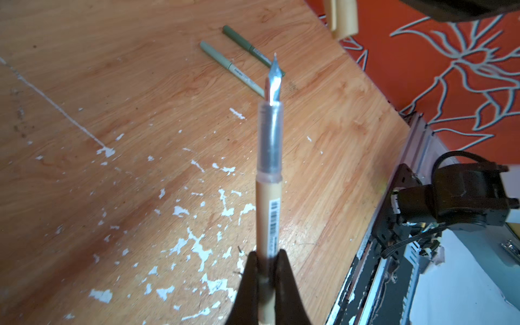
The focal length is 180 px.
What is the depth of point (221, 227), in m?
0.24
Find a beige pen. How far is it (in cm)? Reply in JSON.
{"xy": [271, 106], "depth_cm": 7.0}
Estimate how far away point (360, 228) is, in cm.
32.4
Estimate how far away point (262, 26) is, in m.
0.39
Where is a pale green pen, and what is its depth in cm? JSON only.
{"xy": [206, 48], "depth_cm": 30.7}
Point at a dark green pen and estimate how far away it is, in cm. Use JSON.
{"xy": [233, 35], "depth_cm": 34.1}
